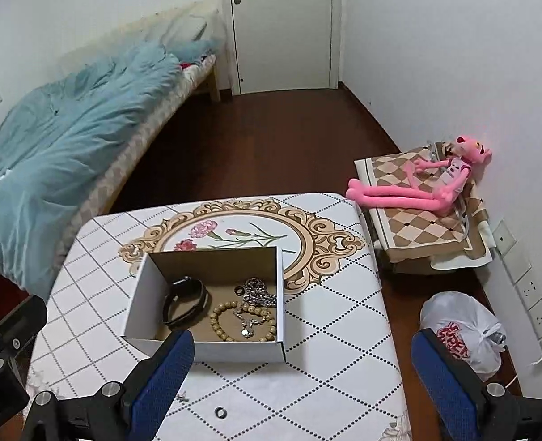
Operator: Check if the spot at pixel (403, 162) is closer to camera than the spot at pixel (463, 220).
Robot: No.
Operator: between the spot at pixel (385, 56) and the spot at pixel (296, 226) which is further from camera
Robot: The spot at pixel (385, 56).
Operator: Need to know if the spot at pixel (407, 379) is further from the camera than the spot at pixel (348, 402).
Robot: Yes.
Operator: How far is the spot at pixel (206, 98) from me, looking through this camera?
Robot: 2.229m.
